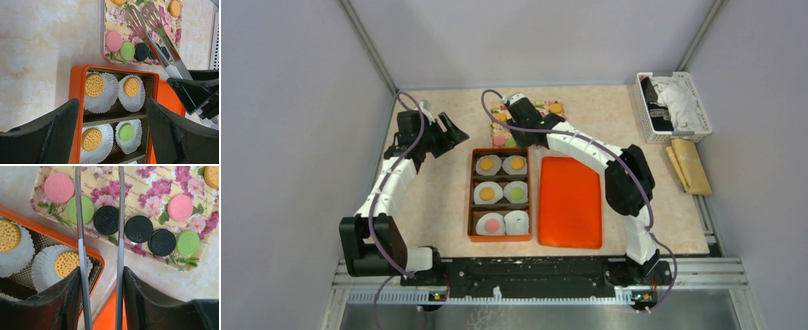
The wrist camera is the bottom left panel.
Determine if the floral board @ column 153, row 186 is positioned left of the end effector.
No
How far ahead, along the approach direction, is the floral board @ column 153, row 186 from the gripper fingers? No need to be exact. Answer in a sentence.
The gripper's remaining advance to be level with the floral board @ column 153, row 186 is 15 cm.
